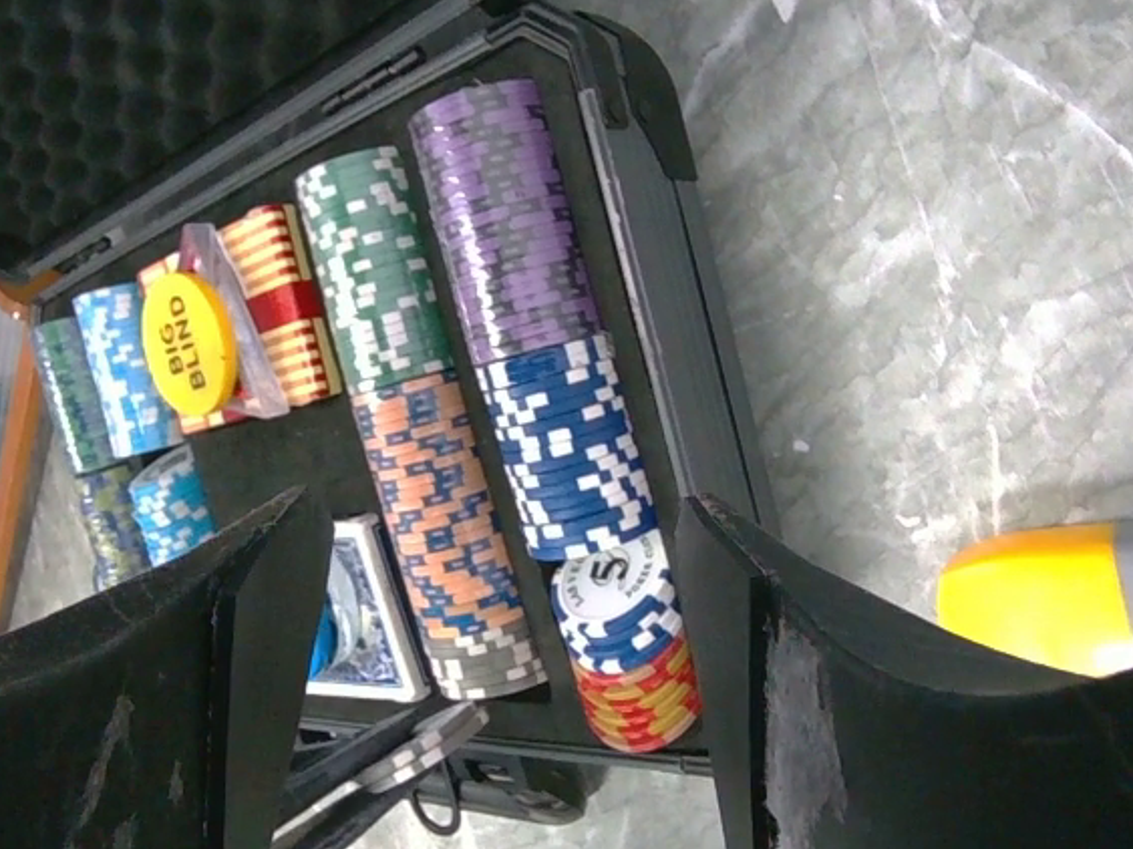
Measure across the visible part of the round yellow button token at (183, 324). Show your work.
Physical size ≈ 4.9 cm
Edges: (169, 274), (208, 413)
Size in the image = √((208 − 169)² + (413 − 274)²) = 144 px
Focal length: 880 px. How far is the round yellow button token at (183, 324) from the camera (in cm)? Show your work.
Depth = focal length × physical size ÷ size in the image = 880 × 4.9 ÷ 144 = 29.9 cm
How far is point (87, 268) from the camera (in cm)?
36.5
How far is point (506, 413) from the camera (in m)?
0.227
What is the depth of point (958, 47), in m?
0.209
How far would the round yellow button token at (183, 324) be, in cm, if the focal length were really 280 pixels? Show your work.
Depth = focal length × physical size ÷ size in the image = 280 × 4.9 ÷ 144 = 9.5 cm
